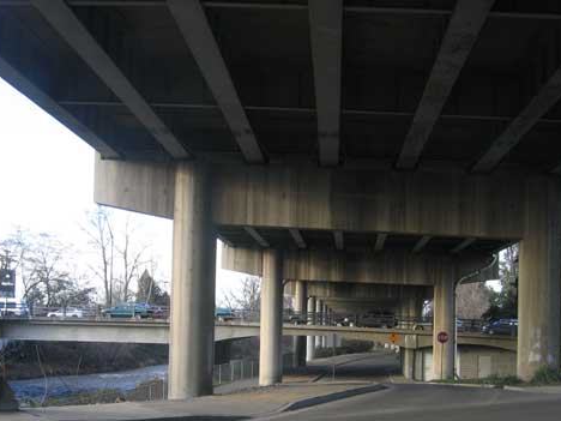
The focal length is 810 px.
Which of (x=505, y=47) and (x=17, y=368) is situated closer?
(x=505, y=47)

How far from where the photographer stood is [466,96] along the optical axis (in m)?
19.5

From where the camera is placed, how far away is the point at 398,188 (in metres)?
25.2

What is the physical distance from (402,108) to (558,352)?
11.4 m

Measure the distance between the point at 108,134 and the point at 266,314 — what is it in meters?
26.7

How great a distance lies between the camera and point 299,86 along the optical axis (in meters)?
19.2

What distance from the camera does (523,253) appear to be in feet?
85.8

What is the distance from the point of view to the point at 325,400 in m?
22.6

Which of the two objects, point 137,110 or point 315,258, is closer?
point 137,110

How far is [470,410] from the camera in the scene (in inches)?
771

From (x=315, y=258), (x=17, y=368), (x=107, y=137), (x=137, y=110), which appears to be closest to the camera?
(x=137, y=110)

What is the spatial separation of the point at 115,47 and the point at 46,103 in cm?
380

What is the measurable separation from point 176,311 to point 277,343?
2470 cm

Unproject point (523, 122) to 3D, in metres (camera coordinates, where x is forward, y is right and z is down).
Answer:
(19.04, 5.65, -2.04)

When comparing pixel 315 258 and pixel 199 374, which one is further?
pixel 315 258

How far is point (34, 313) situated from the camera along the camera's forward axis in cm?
6171

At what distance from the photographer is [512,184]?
1022 inches

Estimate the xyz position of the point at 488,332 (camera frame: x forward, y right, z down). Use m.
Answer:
(59.48, 15.14, 8.91)

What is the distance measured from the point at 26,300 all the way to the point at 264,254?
1239 inches

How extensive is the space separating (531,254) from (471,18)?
50.0 feet

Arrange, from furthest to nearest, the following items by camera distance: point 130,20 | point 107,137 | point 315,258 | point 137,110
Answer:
point 315,258 > point 107,137 > point 137,110 > point 130,20

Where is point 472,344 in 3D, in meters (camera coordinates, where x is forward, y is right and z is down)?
(60.32, 14.21, 9.93)

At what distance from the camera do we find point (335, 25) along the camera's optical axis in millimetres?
12477
